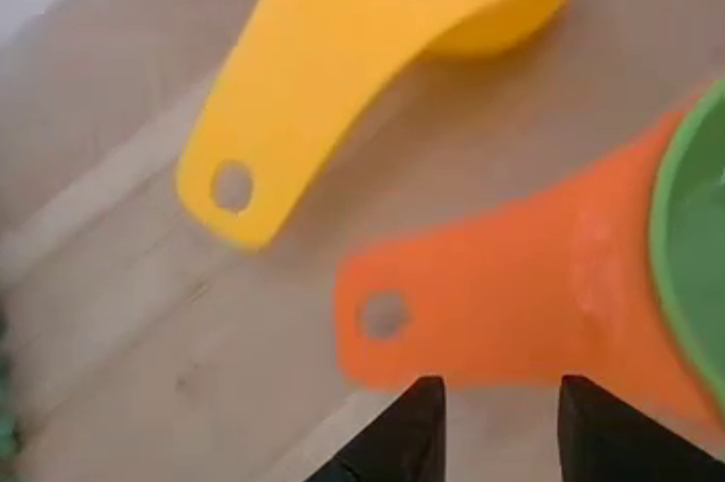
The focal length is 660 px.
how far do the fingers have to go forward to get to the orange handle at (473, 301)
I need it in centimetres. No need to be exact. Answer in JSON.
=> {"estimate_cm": 2}
